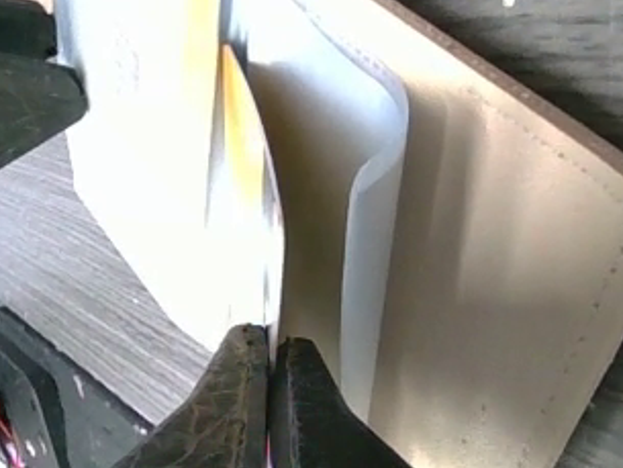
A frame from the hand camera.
A string stretched from point [201, 413] to point [213, 270] would measure 77 millimetres.
The distance from point [223, 221] to point [99, 109] is 49 millimetres.
Point [201, 413] is at a depth of 105 millimetres.
The camera's distance to point [546, 117] comes out to 106 millimetres.
The depth at point [99, 109] is 200 millimetres.
